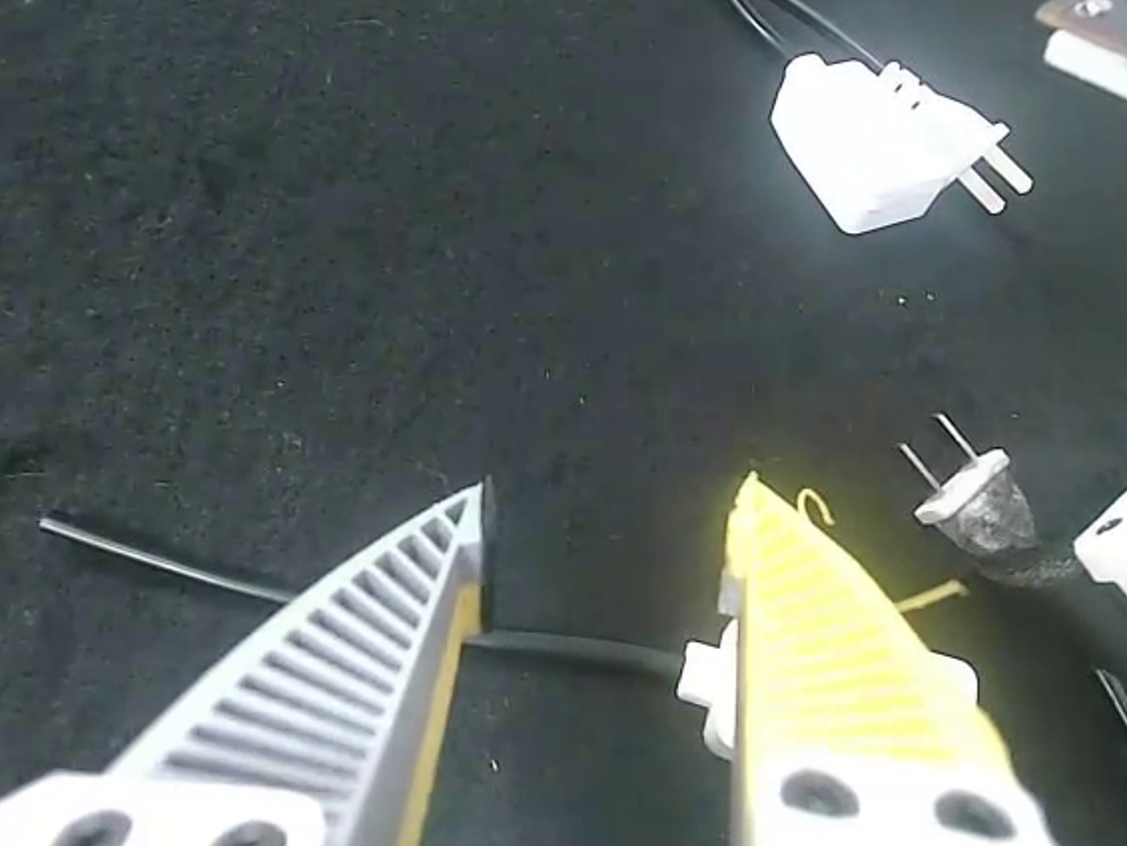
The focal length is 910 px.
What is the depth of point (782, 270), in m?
0.24
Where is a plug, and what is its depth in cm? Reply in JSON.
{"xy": [876, 142], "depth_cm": 24.6}
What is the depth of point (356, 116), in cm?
24.9
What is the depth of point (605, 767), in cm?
18.0
